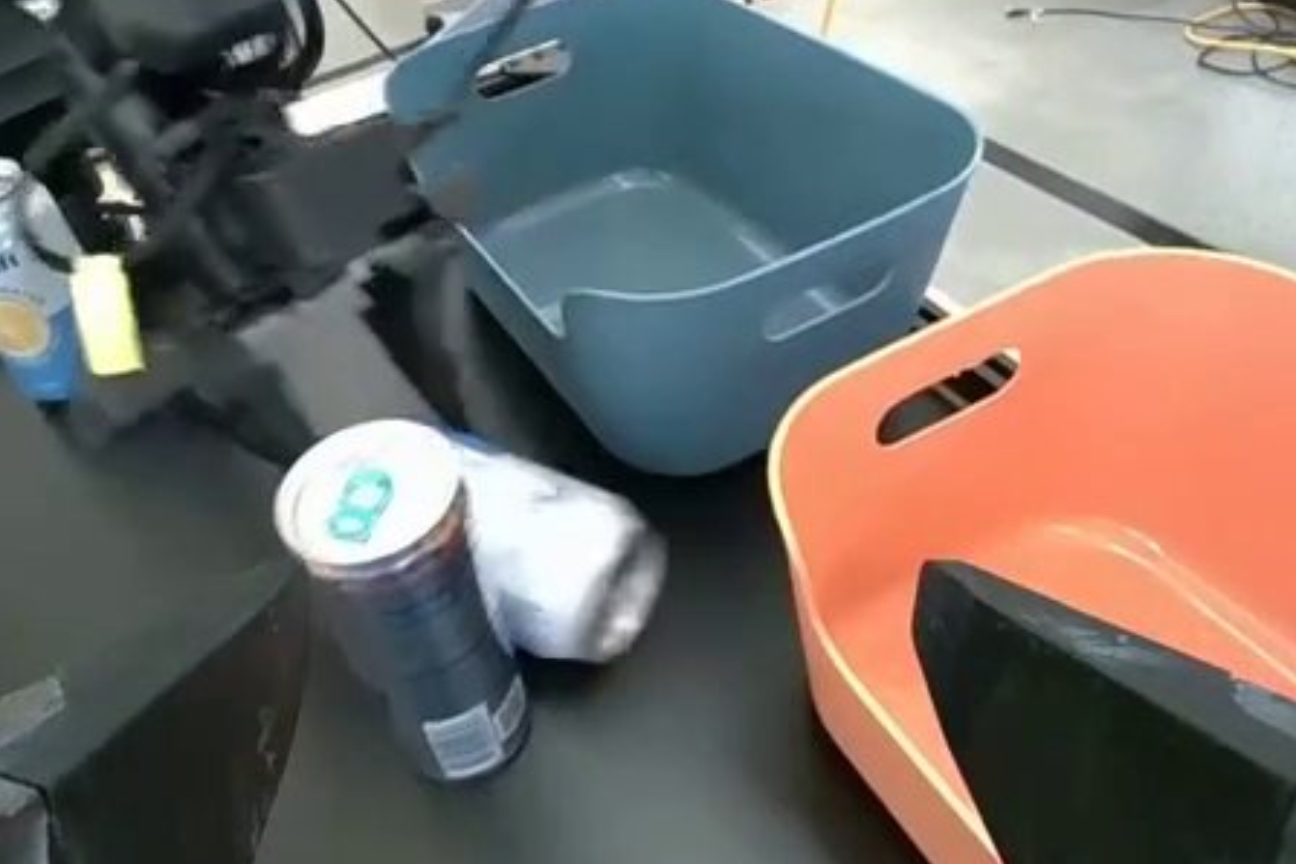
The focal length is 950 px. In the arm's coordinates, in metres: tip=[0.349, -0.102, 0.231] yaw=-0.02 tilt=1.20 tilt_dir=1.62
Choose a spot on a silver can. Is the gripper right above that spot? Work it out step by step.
Silver can: at (563, 543)
Where the gripper would land: below the image
Offset right in the image ≈ -0.024 m
Offset up in the image ≈ 0.153 m
Image right, in the arm's axes = (cos(yaw), sin(yaw)) = (cos(-0.02), sin(-0.02)) = (1.000, -0.020)
Image up, in the arm's axes = (-sin(yaw), cos(yaw)) = (0.020, 1.000)
Move = offset right · image right + offset up · image up = -0.024 · (1.000, -0.020) + 0.153 · (0.020, 1.000) = (-0.021, 0.153) m
Target = tip + move = (0.349, -0.102) + (-0.021, 0.153) = (0.328, 0.051) m
Length of the move = √((-0.021)² + 0.153²) = 0.154 m
Lined up (within 0.02 m)? 0.154 ≥ 0.02, so no
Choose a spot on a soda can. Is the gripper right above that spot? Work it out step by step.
Soda can: at (372, 491)
Where the gripper would land: below the image
Offset right in the image ≈ -0.069 m
Offset up in the image ≈ 0.120 m
Image right, in the arm's axes = (cos(yaw), sin(yaw)) = (cos(-0.02), sin(-0.02)) = (1.000, -0.020)
Image up, in the arm's axes = (-sin(yaw), cos(yaw)) = (0.020, 1.000)
Move = offset right · image right + offset up · image up = -0.069 · (1.000, -0.020) + 0.120 · (0.020, 1.000) = (-0.067, 0.121) m
Target = tip + move = (0.349, -0.102) + (-0.067, 0.121) = (0.282, 0.019) m
Length of the move = √((-0.067)² + 0.121²) = 0.138 m
Lined up (within 0.02 m)? 0.138 ≥ 0.02, so no
